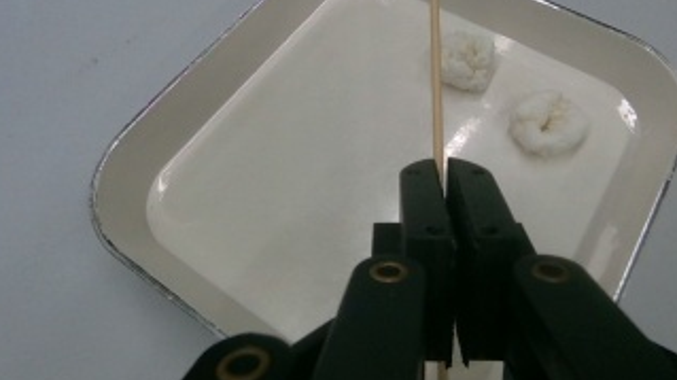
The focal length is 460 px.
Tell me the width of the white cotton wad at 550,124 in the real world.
2.2 centimetres
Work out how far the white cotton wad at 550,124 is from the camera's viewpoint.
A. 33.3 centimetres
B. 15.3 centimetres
B.
